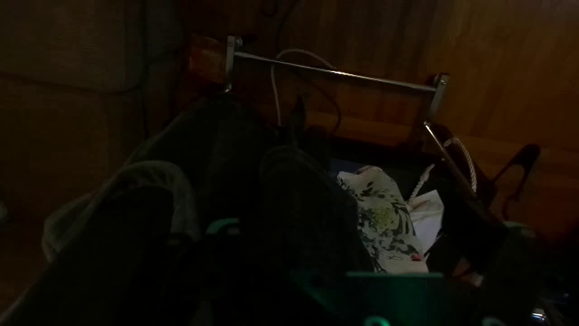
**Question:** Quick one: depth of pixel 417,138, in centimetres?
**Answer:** 129.9 centimetres

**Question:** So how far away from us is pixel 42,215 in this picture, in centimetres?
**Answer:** 107.6 centimetres

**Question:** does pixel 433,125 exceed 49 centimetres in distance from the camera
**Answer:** Yep

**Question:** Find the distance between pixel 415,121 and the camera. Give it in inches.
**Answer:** 50.0 inches

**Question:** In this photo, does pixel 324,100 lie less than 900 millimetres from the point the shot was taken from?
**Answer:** Nope

